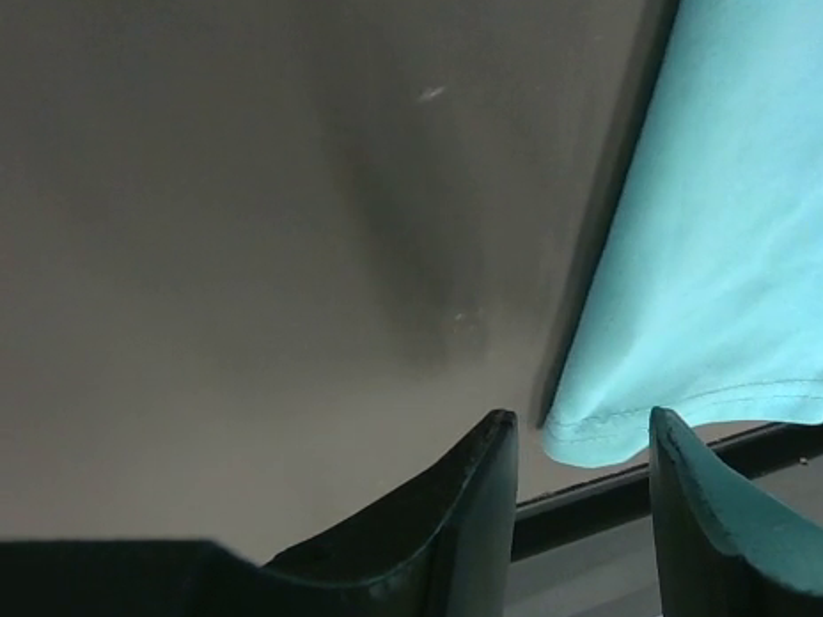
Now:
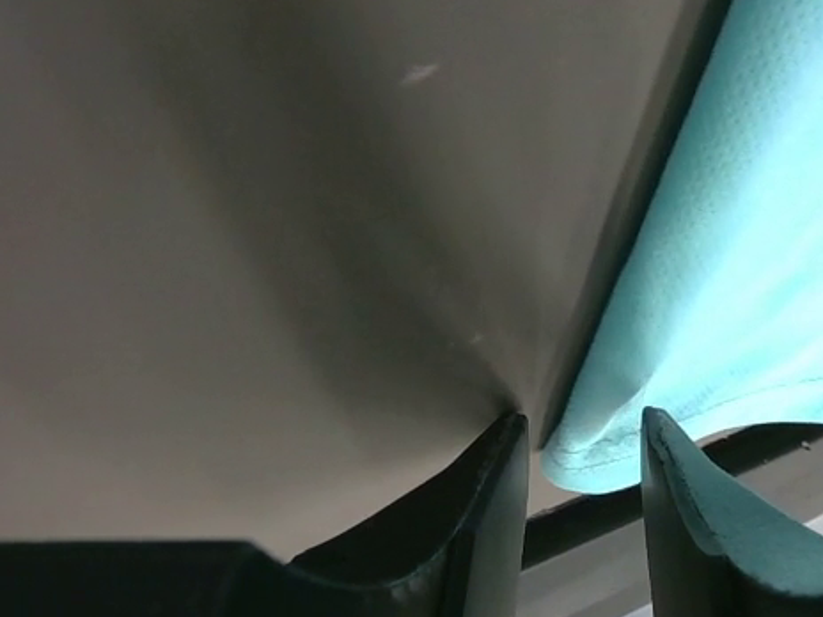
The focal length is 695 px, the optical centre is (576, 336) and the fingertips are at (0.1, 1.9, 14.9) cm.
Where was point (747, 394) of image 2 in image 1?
[726, 388]
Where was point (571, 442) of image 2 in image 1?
[562, 415]
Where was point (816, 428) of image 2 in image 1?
[797, 430]
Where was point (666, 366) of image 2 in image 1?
[645, 352]
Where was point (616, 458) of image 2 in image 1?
[603, 434]
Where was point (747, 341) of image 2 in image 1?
[716, 337]
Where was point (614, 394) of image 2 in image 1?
[596, 371]
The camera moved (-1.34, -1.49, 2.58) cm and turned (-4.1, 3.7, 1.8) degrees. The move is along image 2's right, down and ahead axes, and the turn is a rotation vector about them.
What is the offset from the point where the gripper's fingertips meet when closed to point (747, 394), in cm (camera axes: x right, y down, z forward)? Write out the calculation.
In image 1: (726, 388)
Lens distortion: small
Corrected for the turn = (726, 388) rotated by (4.1, -3.7, -1.8) degrees = (680, 334)
Disparity in x = 680 − 747 = -67 px
Pixels from centre = 680 − 576 = 104 px
Depth = (focal length × move right − pixels from centre × move ahead) ÷ disparity = (695 × (-1.34) − 104 × 2.58) ÷ (-67) = (-931.3 − 268.32) ÷ (-67) = -1199.62 ÷ (-67) = 17.9 cm
Right of the camera = (x − centre x) × depth ÷ focal length = (747 − 576) × 17.9 ÷ 695 = 4.4 cm
Down from the camera = (y − centre y) × depth ÷ focal length = (394 − 336) × 17.9 ÷ 695 = 1.5 cm
Offset = (right, down, depth) − fingertips = (4.4, 1.5, 17.9) − (0.1, 1.9, 14.9) = (4.3, -0.4, 3.0) cm
If I closed now, would that point be between the fingertips? no
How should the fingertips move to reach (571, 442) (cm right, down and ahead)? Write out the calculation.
In image 1: (562, 415)
Lens distortion: small
Corrected for the turn = (562, 415) rotated by (4.1, -3.7, -1.8) degrees = (519, 366)
Disparity in y = 366 − 442 = -76 px
Pixels from centre = 366 − 336 = 30 px
Depth = (focal length × move down − pixels from centre × move ahead) ÷ disparity = (695 × (-1.49) − 30 × 2.58) ÷ (-76) = (-1035.55 − 77.4) ÷ (-76) = -1112.95 ÷ (-76) = 14.6 cm
Right of the camera = (x − centre x) × depth ÷ focal length = (571 − 576) × 14.6 ÷ 695 = -0.1 cm
Down from the camera = (y − centre y) × depth ÷ focal length = (442 − 336) × 14.6 ÷ 695 = 2.2 cm
Offset = (right, down, depth) − fingertips = (-0.1, 2.2, 14.6) − (0.1, 1.9, 14.9) = (-0.2, 0.3, -0.3) cm
If I closed now, would that point be between the fingertips? yes
